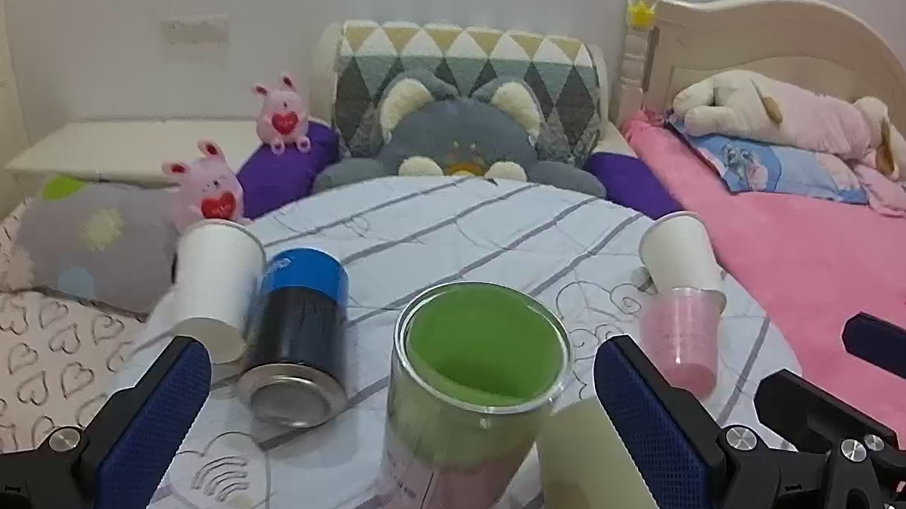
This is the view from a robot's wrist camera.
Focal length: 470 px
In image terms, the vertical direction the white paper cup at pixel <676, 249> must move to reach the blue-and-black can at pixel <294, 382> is down.
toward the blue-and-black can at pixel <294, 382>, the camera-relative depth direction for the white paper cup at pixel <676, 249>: closer
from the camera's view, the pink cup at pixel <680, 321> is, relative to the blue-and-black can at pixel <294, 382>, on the right.
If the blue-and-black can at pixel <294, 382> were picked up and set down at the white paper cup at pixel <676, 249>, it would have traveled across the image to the right.
